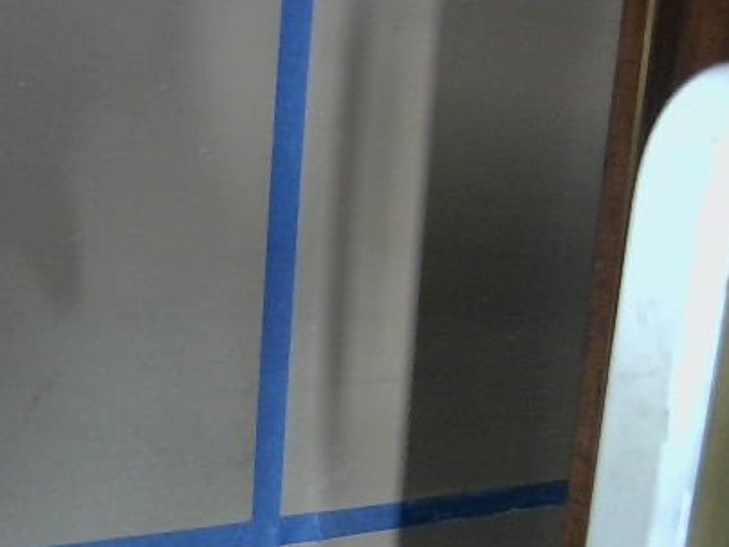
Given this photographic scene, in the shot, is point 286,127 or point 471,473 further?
point 471,473

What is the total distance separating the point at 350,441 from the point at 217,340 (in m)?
0.061

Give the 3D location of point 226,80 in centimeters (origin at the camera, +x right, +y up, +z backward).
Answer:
(-3.9, 5.5, -23.6)

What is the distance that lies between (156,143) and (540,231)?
14.1cm

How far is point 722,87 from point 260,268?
0.153 meters

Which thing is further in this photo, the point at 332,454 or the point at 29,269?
the point at 332,454

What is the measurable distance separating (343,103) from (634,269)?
0.470ft

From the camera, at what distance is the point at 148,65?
0.738ft

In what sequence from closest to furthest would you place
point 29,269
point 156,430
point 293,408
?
1. point 29,269
2. point 156,430
3. point 293,408

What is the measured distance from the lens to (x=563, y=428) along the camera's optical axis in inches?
12.70

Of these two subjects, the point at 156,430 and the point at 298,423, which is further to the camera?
the point at 298,423

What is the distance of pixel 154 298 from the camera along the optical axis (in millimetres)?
236

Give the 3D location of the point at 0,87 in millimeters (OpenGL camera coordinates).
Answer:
(-92, 47, -208)

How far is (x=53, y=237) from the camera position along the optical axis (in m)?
0.220

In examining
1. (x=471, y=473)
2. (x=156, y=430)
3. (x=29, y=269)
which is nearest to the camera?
(x=29, y=269)

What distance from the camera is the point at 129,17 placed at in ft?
0.724

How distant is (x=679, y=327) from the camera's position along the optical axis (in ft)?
0.403

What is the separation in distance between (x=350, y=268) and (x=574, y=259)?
3.61 inches

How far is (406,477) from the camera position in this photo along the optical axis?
11.47 inches

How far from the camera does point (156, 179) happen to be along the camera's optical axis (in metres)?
0.231

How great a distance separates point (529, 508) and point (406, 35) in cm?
18.0

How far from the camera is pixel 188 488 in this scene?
0.251 metres

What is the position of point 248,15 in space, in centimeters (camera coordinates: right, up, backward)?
(-3.3, 7.3, -23.7)
